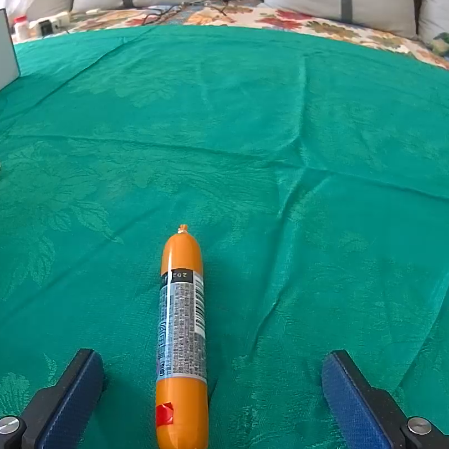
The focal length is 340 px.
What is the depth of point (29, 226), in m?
0.167
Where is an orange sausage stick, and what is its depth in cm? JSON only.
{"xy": [182, 343], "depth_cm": 10.8}
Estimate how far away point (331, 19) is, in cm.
86.8
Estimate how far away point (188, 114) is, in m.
0.237
